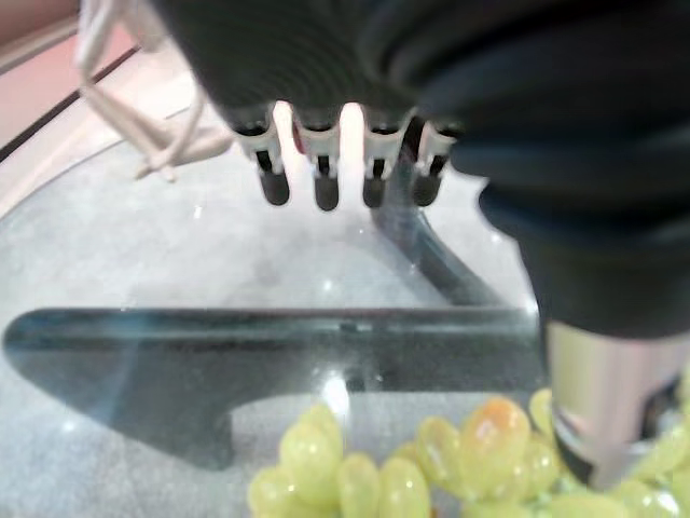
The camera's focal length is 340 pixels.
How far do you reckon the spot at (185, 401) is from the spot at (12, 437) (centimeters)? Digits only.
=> 10.3
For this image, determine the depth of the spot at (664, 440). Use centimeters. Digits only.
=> 12.2
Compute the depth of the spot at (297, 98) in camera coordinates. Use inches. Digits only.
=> 3.2
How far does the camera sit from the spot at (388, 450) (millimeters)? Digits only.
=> 167
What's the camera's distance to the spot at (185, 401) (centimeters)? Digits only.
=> 20.0
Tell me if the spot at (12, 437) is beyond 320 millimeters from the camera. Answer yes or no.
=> no
